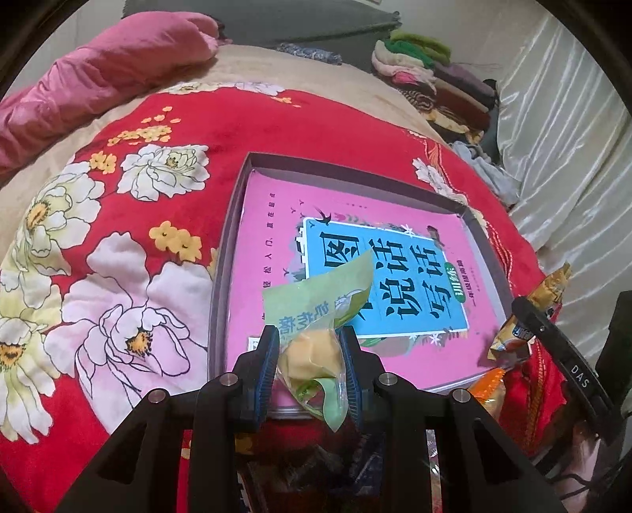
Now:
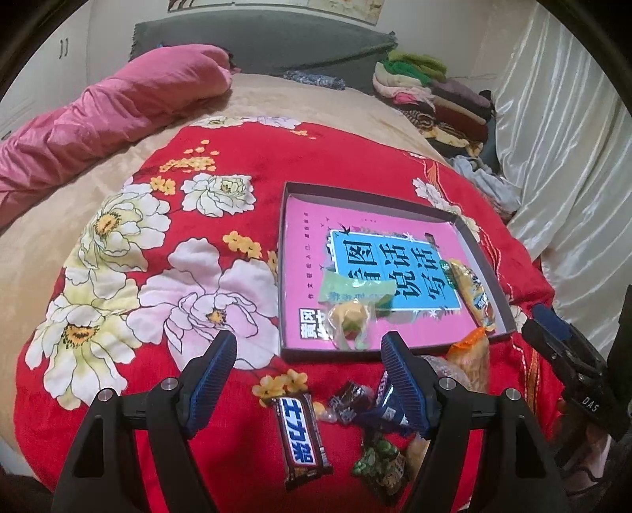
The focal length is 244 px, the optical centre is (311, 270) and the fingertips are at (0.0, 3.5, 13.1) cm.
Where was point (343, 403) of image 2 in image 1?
[302, 479]
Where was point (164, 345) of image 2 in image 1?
[77, 382]
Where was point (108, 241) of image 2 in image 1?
[34, 238]
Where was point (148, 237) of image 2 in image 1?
[72, 231]
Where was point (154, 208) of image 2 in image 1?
[86, 192]
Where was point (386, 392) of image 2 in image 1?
[363, 463]
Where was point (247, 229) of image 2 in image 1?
[186, 218]
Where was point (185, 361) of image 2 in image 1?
[98, 409]
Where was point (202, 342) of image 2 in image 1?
[116, 386]
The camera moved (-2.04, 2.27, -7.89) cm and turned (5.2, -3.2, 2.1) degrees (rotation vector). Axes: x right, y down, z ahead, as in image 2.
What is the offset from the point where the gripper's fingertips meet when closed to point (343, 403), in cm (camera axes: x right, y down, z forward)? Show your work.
Same point in image 1: (302, 479)
Lens distortion: too large to triangulate
Estimated depth ≈ 16.8 cm
Right of the camera ≈ 2.5 cm
Down from the camera ≈ 10.3 cm
Offset = (right, down, depth) − fingertips = (2.5, 10.3, 16.8) − (0.0, 3.5, 13.1) = (2.5, 6.8, 3.7) cm
Is that point where the fingertips would close? no
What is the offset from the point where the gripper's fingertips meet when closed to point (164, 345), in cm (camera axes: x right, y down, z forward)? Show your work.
Same point in image 1: (77, 382)
Lens distortion: too large to triangulate
Estimated depth ≈ 16.9 cm
Right of the camera ≈ -12.2 cm
Down from the camera ≈ 6.2 cm
Offset = (right, down, depth) − fingertips = (-12.2, 6.2, 16.9) − (0.0, 3.5, 13.1) = (-12.2, 2.7, 3.8) cm
Is that point where the fingertips would close? no
